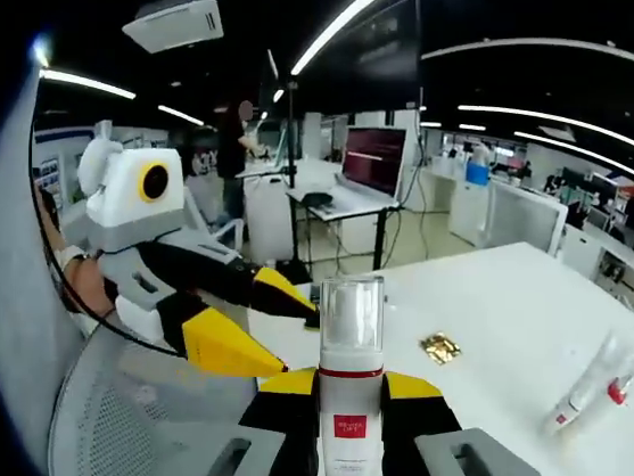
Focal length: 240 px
Is the gold packet at 438,346 nearer the camera than the white table at 516,306 is?
Answer:
Yes
Now determine: the white bottle at 350,415 or the spot at pixel 452,254, which is farther from the camera? Answer in a sentence.
Answer:
Between the white bottle at 350,415 and the spot at pixel 452,254, the object deeper in the scene is the spot at pixel 452,254.
Determine whether the spot at pixel 273,367 is positioned farther from the camera than the spot at pixel 354,132.
Answer:
No
Along the viewing direction, how far away is the spot at pixel 182,121? Answer in a sentence.
Answer:
The estimated depth of the spot at pixel 182,121 from the camera is 413.7 cm.
Compute the depth of the spot at pixel 355,79 in camera coordinates. Answer in a sentence.
Answer:
The picture puts the spot at pixel 355,79 at a depth of 68.1 cm.
Quick one: the spot at pixel 262,319 or the spot at pixel 282,195, which is farther out from the camera? Answer in a sentence.
Answer:
From the camera's viewpoint, the farther of the spot at pixel 282,195 and the spot at pixel 262,319 is the spot at pixel 282,195.
How far apart are the gold packet at 438,346 and the white table at 516,306 in real space, point to point? Answer in a sentence.
Answer:
The direct distance between the gold packet at 438,346 and the white table at 516,306 works out to 28.4 cm.
